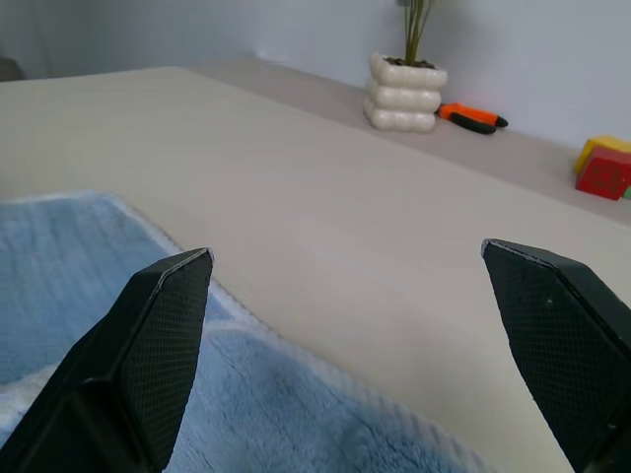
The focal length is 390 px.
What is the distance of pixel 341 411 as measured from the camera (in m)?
0.16

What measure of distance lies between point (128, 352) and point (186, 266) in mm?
27

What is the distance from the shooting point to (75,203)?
0.909ft

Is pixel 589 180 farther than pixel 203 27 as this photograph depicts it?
No

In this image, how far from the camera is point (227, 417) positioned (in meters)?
0.16

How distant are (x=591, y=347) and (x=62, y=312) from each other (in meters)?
0.22

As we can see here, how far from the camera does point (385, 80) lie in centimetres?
48.0

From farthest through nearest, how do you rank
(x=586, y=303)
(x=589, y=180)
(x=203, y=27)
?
(x=203, y=27) > (x=589, y=180) > (x=586, y=303)

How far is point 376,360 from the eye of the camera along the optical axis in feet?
0.61

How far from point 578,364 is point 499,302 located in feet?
0.09

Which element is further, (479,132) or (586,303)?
(479,132)

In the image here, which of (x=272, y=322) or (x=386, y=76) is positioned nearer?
(x=272, y=322)

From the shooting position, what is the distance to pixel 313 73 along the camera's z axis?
29.48 inches

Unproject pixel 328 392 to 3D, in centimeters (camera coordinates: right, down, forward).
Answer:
(0.7, 6.8, 16.8)

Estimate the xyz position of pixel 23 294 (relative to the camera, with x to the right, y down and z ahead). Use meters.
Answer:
(-0.153, 0.031, 0.203)

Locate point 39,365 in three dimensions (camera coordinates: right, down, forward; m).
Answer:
(-0.121, 0.058, 0.170)

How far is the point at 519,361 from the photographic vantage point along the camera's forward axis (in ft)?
0.28

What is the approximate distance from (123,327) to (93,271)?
0.608 ft

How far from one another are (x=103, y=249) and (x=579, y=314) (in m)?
0.24

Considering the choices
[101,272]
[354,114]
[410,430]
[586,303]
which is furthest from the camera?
[354,114]

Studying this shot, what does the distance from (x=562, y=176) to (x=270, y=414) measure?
429 millimetres

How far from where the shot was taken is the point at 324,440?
0.15m

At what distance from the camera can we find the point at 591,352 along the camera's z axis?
62 millimetres
